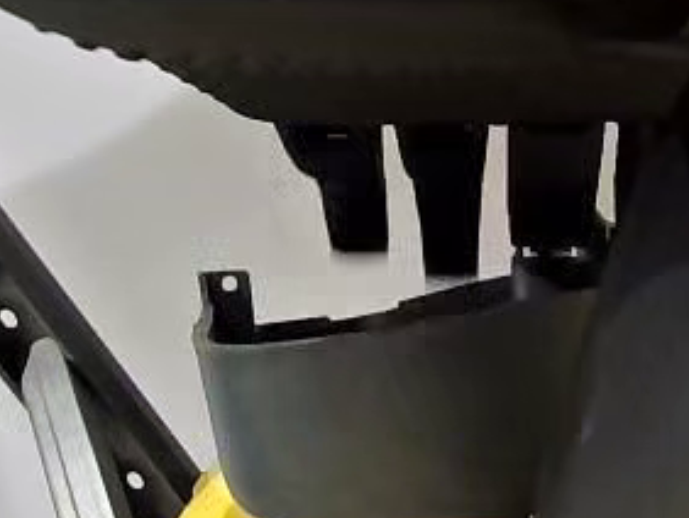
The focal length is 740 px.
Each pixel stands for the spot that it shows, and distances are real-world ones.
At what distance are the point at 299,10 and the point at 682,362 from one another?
1.61 inches

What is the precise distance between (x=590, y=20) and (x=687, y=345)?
2.6 centimetres

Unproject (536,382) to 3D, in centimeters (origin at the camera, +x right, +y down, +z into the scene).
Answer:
(2.2, 1.4, 8.2)

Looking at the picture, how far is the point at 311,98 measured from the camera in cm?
7.8

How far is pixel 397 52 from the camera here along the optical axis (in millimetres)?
62

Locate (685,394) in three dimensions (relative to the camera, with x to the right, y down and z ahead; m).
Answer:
(0.027, 0.011, 0.055)

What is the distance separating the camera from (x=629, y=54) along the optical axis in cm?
5.8

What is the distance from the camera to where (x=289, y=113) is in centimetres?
8.3

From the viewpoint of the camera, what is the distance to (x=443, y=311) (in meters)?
0.09

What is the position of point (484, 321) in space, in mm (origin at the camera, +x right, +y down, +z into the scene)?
(16, 7, 82)

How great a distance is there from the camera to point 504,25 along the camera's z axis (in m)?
0.06

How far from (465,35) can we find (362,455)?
0.189 ft

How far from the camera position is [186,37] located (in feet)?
0.22

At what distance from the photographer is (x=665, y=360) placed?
0.06 metres

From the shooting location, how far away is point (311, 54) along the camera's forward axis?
0.07 m
